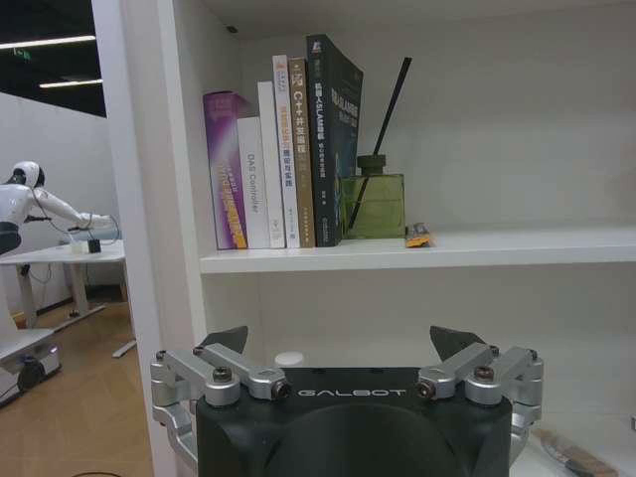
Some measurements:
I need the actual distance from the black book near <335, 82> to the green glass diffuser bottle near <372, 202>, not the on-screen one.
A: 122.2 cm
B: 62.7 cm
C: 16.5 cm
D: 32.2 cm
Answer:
C: 16.5 cm
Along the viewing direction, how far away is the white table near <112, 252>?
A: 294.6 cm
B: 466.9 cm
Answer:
A: 294.6 cm
